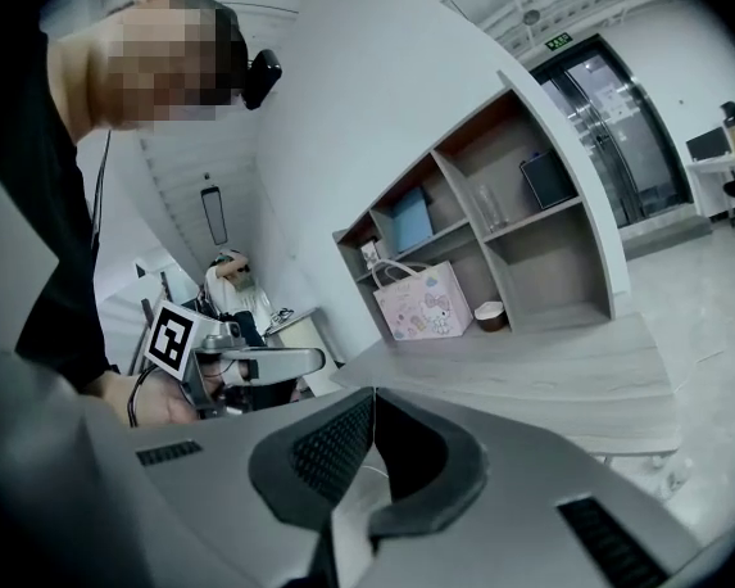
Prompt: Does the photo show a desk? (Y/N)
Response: Y.

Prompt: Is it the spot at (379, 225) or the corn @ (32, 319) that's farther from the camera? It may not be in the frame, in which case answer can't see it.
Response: can't see it

